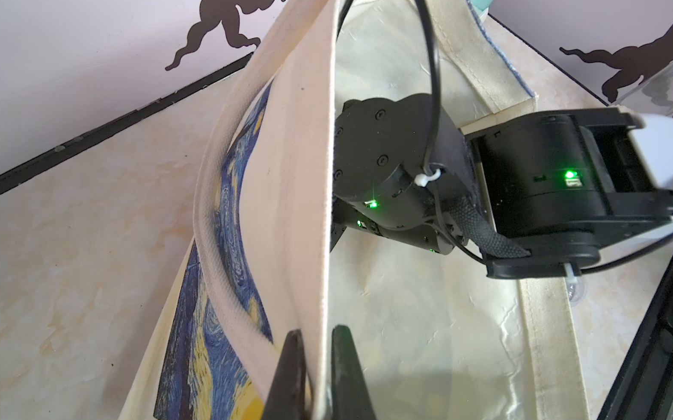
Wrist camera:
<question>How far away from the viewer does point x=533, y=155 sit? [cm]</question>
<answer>16.5 cm</answer>
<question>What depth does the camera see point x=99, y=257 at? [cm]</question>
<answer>34.3 cm</answer>
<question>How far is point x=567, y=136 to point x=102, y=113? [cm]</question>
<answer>54.9 cm</answer>
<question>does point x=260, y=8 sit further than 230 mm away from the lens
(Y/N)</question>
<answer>Y</answer>
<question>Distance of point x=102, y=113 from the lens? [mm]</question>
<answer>400 mm</answer>
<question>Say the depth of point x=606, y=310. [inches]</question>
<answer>18.3 in</answer>
